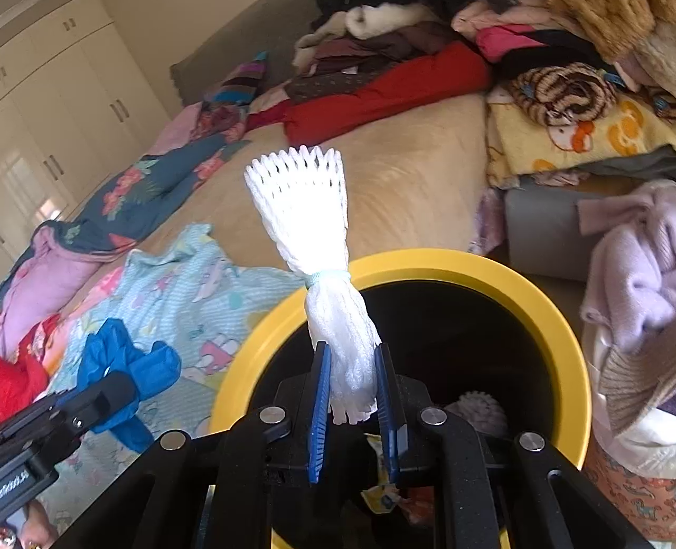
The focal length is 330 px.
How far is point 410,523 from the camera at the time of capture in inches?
11.40

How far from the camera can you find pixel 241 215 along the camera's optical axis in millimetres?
608

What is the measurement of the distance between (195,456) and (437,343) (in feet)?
0.855

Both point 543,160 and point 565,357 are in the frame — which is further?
point 543,160

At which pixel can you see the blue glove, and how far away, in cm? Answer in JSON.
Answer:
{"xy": [127, 370], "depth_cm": 13.8}

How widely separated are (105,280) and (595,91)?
3.744 feet

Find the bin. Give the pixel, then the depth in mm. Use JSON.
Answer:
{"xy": [555, 317], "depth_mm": 173}

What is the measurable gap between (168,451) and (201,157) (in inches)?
46.23

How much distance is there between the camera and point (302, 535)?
19.0cm

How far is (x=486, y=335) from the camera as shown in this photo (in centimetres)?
24.6

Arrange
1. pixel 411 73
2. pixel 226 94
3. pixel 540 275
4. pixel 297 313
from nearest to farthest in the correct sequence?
1. pixel 297 313
2. pixel 411 73
3. pixel 540 275
4. pixel 226 94

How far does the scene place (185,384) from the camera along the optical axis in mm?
321

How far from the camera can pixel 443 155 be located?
0.521m

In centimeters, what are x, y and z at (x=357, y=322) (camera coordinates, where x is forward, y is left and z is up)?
(12.6, -0.7, -1.9)

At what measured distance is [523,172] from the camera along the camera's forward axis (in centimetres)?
54.4

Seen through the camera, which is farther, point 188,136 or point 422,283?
point 188,136

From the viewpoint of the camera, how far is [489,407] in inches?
10.10

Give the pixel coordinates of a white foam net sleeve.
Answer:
[312,221]

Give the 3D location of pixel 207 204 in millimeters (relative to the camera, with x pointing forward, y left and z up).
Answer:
(799, 348, 186)

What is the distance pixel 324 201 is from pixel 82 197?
3057 millimetres
